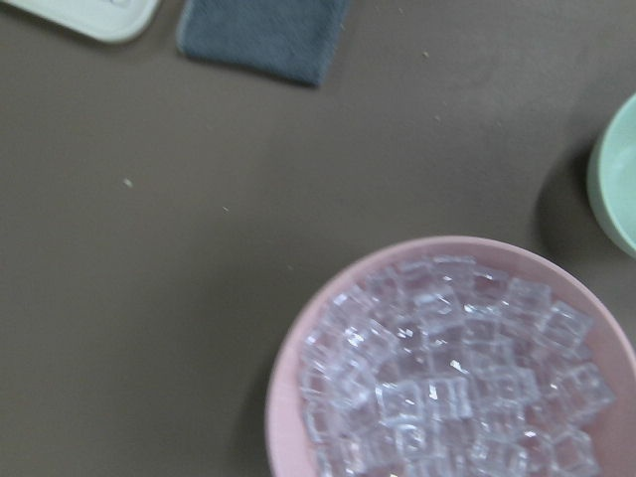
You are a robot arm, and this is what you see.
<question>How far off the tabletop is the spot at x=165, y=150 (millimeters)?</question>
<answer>0</answer>
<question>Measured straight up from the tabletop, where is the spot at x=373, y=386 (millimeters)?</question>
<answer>49</answer>
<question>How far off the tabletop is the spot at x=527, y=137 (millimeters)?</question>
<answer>0</answer>
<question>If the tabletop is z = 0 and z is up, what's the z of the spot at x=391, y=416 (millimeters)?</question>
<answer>50</answer>
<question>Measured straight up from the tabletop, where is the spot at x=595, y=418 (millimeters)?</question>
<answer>68</answer>
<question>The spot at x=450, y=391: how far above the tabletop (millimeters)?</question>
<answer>51</answer>
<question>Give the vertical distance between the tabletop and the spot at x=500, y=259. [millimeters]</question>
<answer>82</answer>
